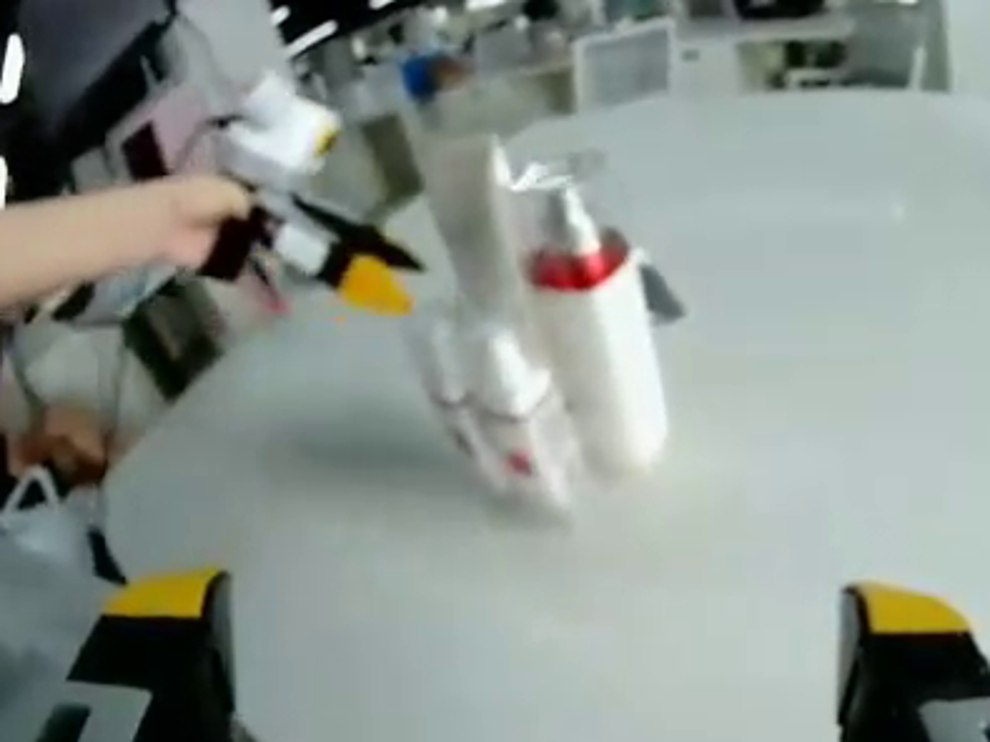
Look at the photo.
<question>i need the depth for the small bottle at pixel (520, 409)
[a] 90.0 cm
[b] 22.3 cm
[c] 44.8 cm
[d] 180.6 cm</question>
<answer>b</answer>
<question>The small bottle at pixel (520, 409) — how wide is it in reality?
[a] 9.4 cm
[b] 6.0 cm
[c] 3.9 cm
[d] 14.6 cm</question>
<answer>c</answer>
